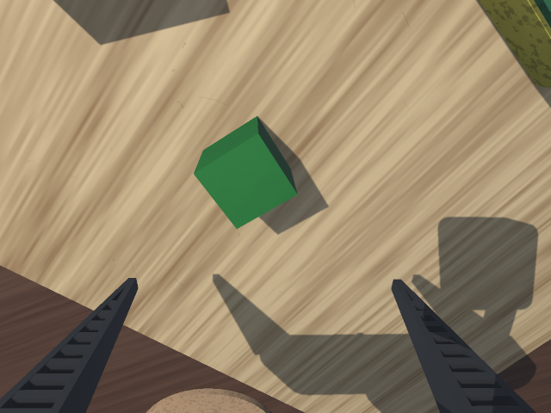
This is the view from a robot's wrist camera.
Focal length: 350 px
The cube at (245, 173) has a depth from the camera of 0.138 m.
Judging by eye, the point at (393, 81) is 0.154 m from the camera.
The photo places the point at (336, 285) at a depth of 0.204 m.
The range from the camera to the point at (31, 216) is 0.173 m.
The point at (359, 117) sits 0.160 m from the camera.
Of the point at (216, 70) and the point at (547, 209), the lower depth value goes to the point at (216, 70).
